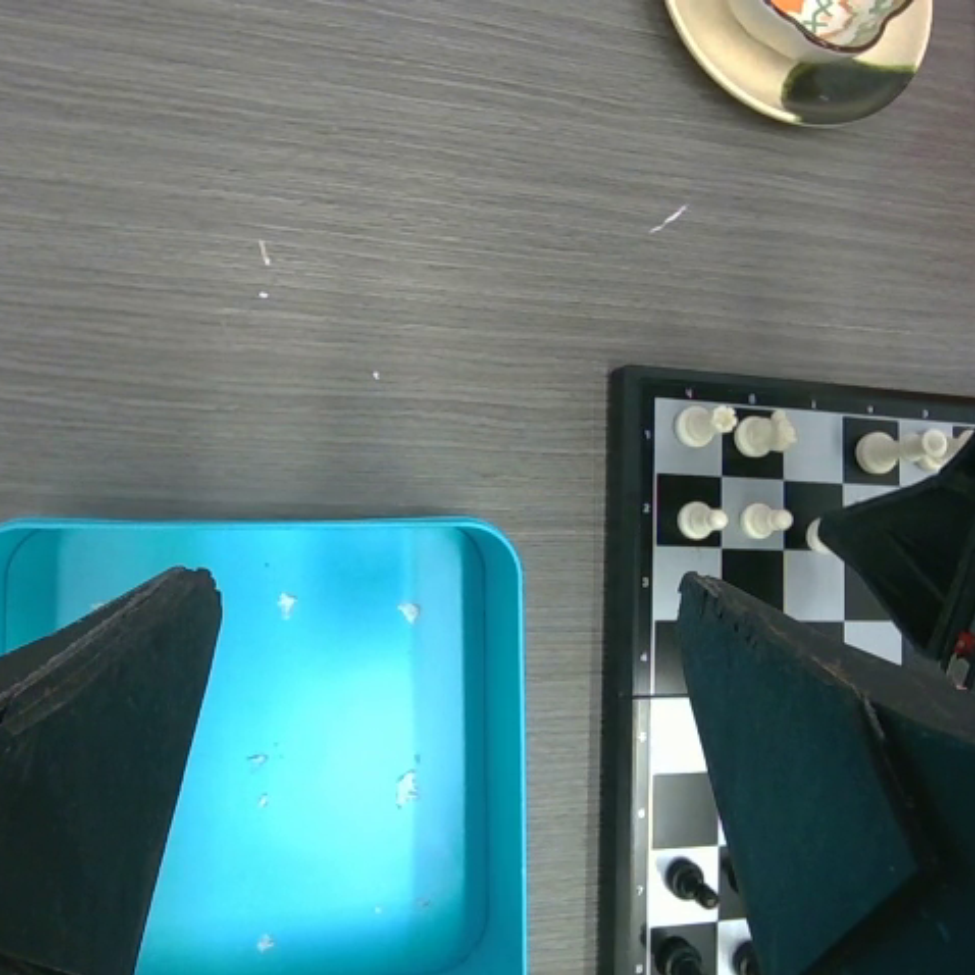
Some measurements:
Question: The white pawn @ 698,423 doesn't move. Which way, right or left, does the blue bin @ 345,841 need to travel in the image to reach it?
Answer: Right

Question: Is the blue bin @ 345,841 sitting left or right of the small cream plastic pawn @ 761,521 in the photo?
Answer: Left

Question: Across the image, toward the chessboard @ 657,816, which way does the blue bin @ 345,841 need to go? Left or right?
Answer: Right

Question: do the fingertips overshoot the white pawn @ 698,423 when the gripper goes 40 cm forward? (yes/no)
Answer: Yes

Question: Direction in the image for moving the small cream plastic pawn @ 761,521 to the chessboard @ 657,816? Answer up or down.
Answer: Down

Question: In image coordinates, must the chessboard @ 657,816 move up or down to reach the white pawn @ 698,423?
Answer: Up

Question: Which is it in the photo: is the white pawn @ 698,423 up or down from the blue bin @ 345,841?
Answer: Up

